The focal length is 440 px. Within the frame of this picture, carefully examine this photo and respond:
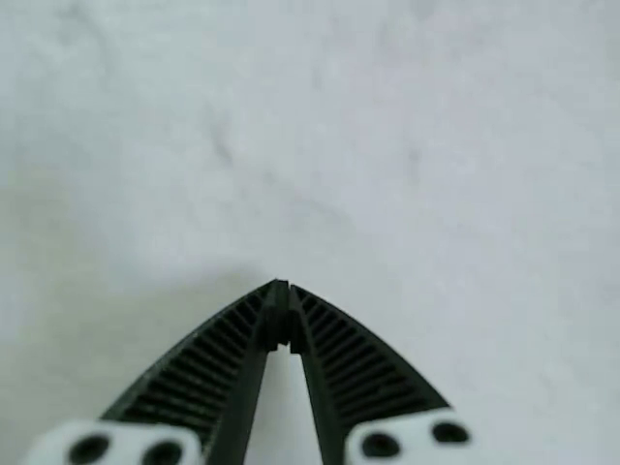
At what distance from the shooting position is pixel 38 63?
15.4 cm

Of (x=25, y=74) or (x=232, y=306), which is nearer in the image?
(x=232, y=306)

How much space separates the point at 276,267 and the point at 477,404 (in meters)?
0.07

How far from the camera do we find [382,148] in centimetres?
14.1

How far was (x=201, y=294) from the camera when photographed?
0.14 m

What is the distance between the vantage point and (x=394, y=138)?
0.464ft

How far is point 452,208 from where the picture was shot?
0.14 metres

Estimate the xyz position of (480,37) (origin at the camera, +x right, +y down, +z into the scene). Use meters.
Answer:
(0.055, -0.063, 0.142)

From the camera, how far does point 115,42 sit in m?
0.15

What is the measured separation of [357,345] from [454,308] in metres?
0.05

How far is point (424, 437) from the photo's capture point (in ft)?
0.24

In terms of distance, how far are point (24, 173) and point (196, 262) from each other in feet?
0.22

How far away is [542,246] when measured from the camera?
134mm

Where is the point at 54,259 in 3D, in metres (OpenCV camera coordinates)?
(-0.085, 0.009, 0.146)

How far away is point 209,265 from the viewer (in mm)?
142

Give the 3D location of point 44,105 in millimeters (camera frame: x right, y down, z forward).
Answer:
(-92, -44, 152)

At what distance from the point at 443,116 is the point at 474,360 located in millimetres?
77

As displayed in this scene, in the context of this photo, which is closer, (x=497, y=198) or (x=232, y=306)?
(x=232, y=306)

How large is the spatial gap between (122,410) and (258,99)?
10.2cm

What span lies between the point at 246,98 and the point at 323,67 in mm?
27
